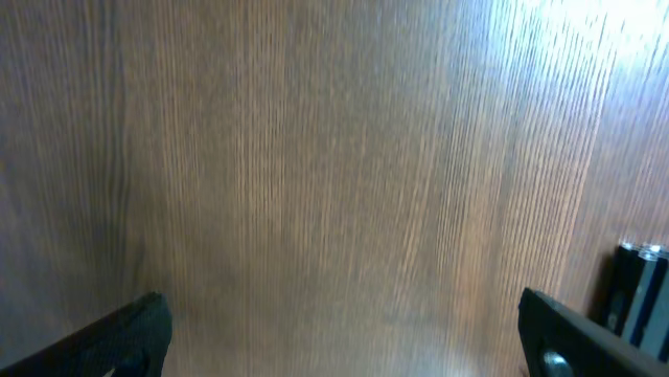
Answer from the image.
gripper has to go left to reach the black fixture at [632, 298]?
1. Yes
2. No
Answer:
2
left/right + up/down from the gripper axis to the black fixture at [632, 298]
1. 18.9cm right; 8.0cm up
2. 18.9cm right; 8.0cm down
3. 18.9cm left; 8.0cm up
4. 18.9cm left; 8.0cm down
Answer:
2
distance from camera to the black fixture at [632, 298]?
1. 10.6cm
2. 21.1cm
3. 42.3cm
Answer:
2
